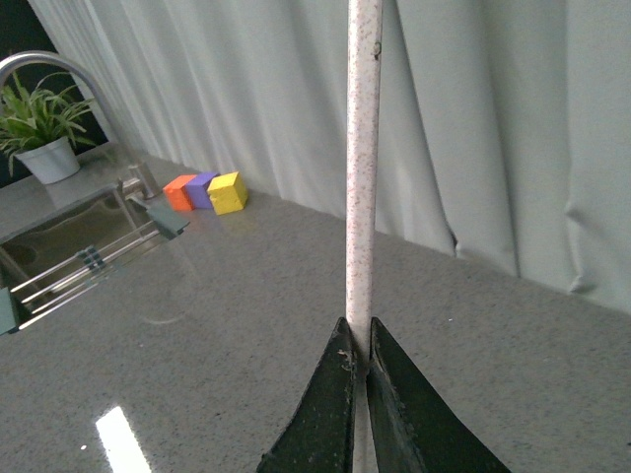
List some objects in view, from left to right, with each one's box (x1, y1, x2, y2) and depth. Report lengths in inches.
1. green potted plant: [0, 72, 94, 184]; 46.9 in
2. gray curtain: [30, 0, 631, 312]; 15.0 in
3. orange cube: [163, 174, 195, 211]; 32.7 in
4. purple cube: [184, 172, 220, 209]; 31.6 in
5. yellow cube: [208, 171, 248, 215]; 30.3 in

